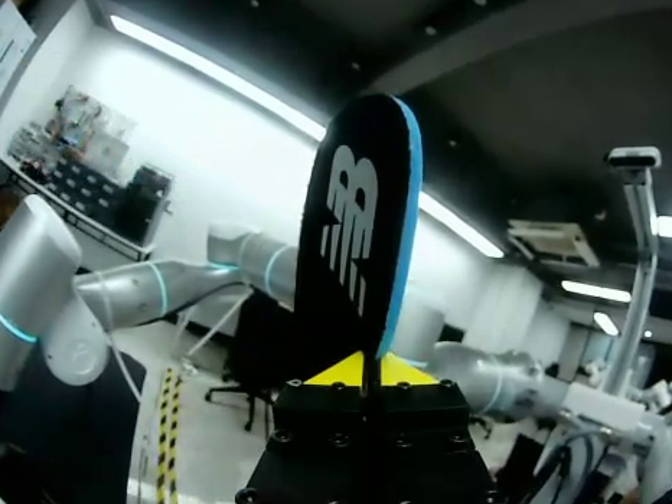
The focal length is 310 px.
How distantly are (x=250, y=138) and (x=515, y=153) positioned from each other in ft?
9.383

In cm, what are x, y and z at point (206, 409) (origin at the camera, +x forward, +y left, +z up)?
(181.1, 94.1, -110.9)

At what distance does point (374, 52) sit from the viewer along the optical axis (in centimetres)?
247.9

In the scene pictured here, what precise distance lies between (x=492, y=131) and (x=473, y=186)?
39.88 inches

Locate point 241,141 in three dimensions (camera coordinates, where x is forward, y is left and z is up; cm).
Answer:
(290.9, 100.4, 111.9)

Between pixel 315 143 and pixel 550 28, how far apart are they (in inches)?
102.51

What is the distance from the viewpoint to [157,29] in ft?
6.568

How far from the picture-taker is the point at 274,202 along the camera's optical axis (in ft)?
10.204

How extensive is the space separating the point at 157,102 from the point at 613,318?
803.4cm

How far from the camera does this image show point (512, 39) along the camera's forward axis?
1.283m

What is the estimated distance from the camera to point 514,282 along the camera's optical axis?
4130 mm

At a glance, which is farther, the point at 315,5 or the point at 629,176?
the point at 315,5

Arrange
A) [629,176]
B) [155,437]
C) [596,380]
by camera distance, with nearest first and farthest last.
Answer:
1. [629,176]
2. [155,437]
3. [596,380]

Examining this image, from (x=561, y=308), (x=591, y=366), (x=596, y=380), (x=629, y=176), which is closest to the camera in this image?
(x=629, y=176)

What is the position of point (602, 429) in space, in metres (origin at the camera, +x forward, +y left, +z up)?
(0.287, -0.417, -0.307)

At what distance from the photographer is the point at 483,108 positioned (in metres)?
2.485

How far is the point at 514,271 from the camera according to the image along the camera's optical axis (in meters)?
4.211

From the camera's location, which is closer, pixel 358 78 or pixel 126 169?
pixel 126 169

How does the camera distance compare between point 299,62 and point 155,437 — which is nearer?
point 155,437

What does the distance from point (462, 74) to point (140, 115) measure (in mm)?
3181

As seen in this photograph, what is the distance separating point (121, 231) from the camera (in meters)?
2.213

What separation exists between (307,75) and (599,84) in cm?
271.5

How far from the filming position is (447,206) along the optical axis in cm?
335.7
